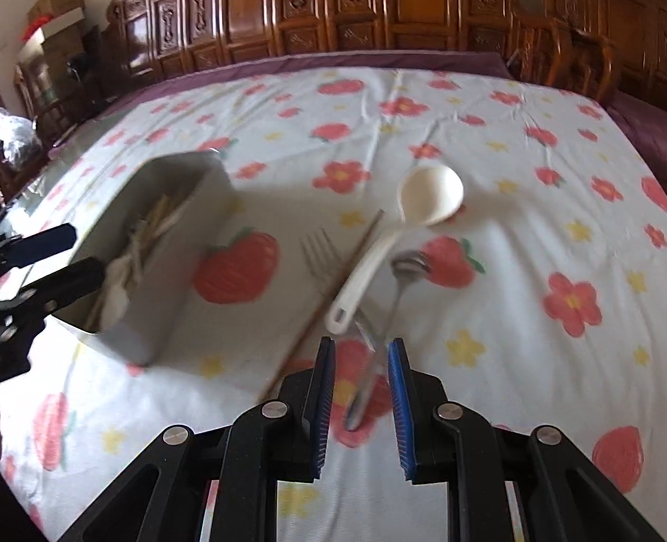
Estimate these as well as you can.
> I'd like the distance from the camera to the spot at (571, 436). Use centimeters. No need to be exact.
I'd say 14 cm.
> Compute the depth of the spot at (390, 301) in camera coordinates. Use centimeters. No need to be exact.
Roughly 22 cm from the viewpoint.
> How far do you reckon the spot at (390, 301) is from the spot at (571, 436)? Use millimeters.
157 mm
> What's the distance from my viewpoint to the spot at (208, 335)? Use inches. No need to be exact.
Roughly 9 in.
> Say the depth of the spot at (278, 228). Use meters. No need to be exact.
Its depth is about 0.28 m.
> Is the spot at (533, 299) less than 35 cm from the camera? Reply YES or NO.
YES
